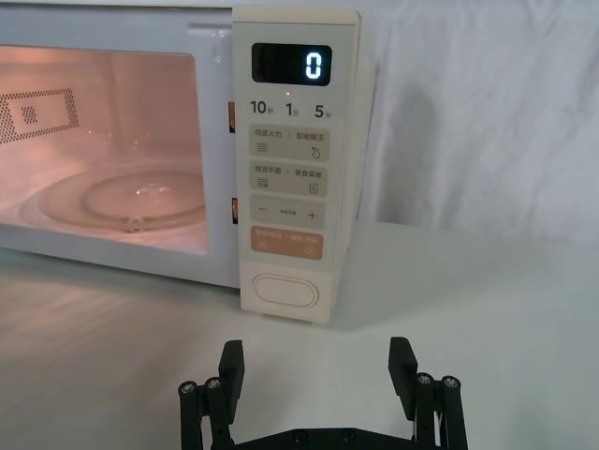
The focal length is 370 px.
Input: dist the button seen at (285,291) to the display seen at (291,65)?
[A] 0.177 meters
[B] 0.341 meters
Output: A
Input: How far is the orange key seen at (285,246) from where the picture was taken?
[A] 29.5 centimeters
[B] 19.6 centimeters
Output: A
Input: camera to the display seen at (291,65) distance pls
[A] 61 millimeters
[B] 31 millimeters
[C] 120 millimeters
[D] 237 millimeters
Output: D
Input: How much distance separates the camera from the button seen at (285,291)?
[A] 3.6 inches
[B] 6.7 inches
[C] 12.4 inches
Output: C
